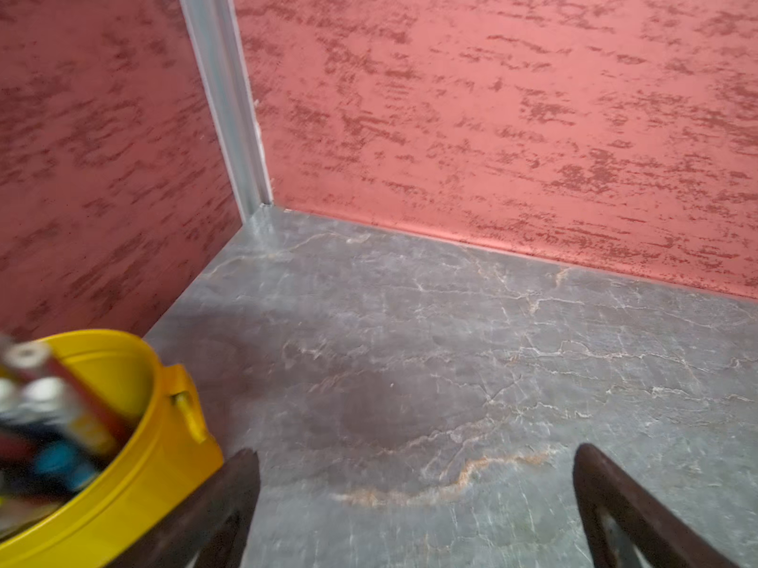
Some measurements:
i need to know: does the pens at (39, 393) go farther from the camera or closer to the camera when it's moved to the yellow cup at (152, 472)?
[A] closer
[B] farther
B
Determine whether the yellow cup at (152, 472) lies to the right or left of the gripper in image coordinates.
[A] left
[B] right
A
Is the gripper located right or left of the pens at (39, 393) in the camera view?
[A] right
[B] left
A
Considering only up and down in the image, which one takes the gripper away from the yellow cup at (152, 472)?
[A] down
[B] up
B
